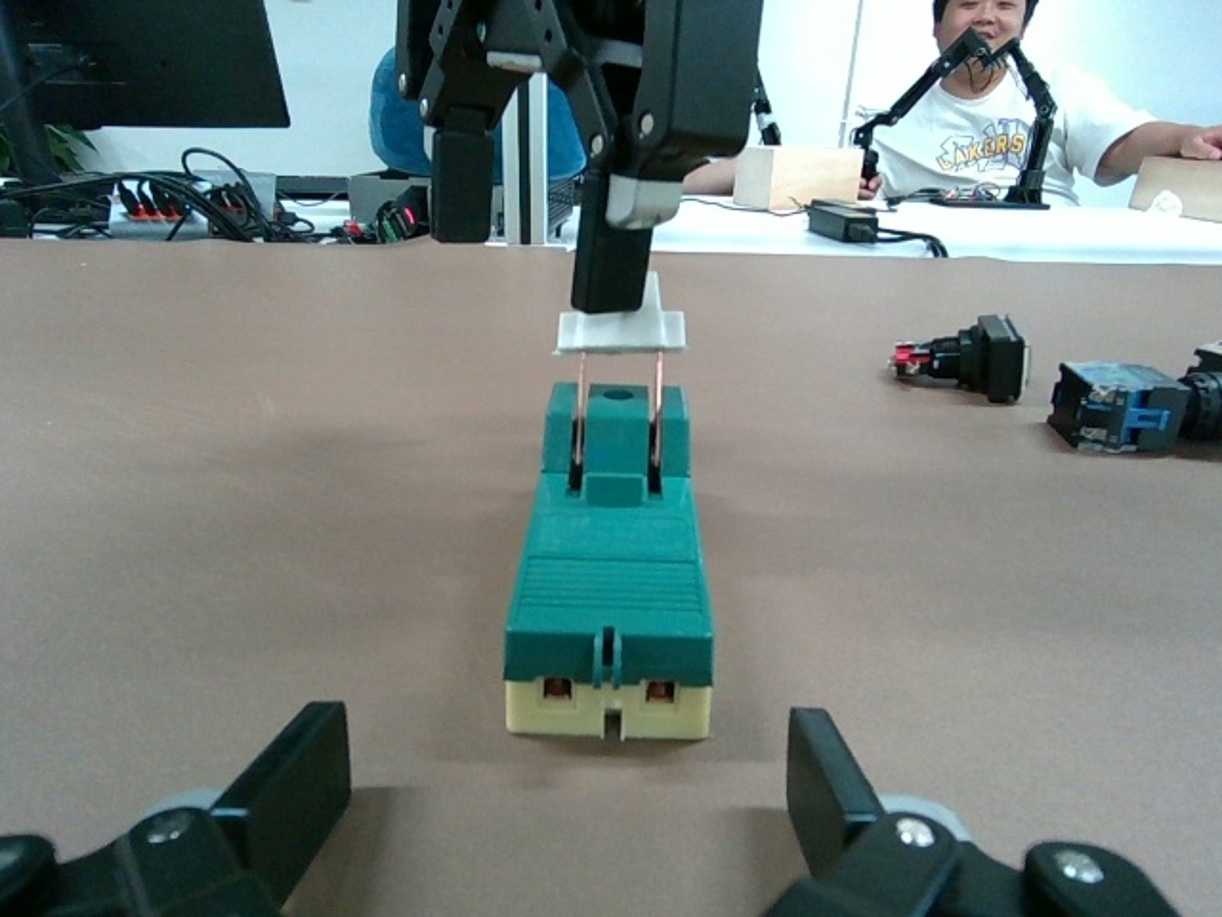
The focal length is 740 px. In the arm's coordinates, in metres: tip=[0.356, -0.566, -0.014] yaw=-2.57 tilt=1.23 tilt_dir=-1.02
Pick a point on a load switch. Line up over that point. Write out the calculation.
Load switch: at (608, 574)
Going straight down, the gripper lands at: (570, 746)
Gap right in the picture ≈ 0.007 m
Gap up in the picture ≈ 0.018 m
Picture right, in the arm's axes = (cos(yaw), sin(yaw)) = (cos(-2.57), sin(-2.57)) = (-0.841, -0.541)
Picture up, in the arm's axes = (-sin(yaw), cos(yaw)) = (0.541, -0.841)
Move = gap right * picture right + gap up * picture up = 0.007 * (-0.841, -0.541) + 0.018 * (0.541, -0.841) = (0.004, -0.019) m
Target = tip + move = (0.356, -0.566) + (0.004, -0.019) = (0.360, -0.585) m
Distance to move = sqrt(0.004^2 + (-0.019)^2) = 0.019 m
Already lined up (within 0.02 m)? 0.019 < 0.02, so yes
